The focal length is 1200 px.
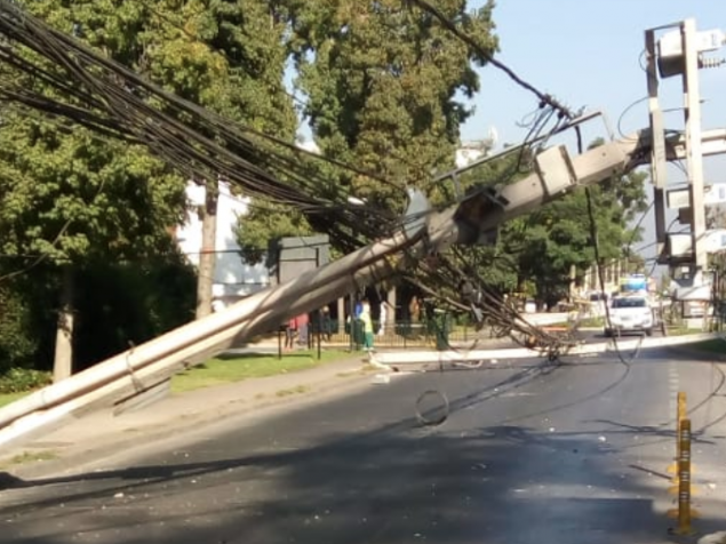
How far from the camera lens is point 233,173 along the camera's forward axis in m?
11.8

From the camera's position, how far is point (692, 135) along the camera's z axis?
12.0m

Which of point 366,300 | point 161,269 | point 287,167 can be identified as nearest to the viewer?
point 287,167

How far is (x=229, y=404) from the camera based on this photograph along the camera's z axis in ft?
73.9

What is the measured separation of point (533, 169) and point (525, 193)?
0.84 ft

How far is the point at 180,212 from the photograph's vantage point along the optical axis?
26917mm

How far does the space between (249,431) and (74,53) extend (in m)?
9.25

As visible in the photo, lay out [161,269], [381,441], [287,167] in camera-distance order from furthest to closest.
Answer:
[161,269]
[381,441]
[287,167]

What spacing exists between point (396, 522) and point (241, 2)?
75.9 ft

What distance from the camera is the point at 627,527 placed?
10243mm

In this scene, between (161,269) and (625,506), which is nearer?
(625,506)

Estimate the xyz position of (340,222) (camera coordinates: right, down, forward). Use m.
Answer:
(-0.24, -0.52, 12.57)

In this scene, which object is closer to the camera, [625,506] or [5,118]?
[625,506]

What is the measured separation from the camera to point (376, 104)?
4554cm

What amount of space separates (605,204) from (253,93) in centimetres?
948

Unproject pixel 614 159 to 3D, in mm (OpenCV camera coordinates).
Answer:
(2566, -1150, 12417)

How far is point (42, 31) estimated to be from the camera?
32.8 feet

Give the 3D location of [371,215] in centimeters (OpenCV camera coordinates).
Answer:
(8, -57, 1220)

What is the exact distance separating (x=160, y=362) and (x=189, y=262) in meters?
31.9

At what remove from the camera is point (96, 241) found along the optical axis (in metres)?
23.9

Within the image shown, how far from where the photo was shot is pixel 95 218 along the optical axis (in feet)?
76.2

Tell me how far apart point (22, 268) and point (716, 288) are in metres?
15.8
